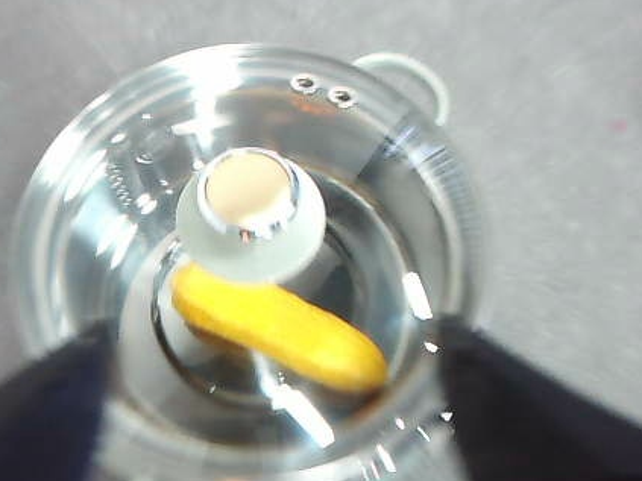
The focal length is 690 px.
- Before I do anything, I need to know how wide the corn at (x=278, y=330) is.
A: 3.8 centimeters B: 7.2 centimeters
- A
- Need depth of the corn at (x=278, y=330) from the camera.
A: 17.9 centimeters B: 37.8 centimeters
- B
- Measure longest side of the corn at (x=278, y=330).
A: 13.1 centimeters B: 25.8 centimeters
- A
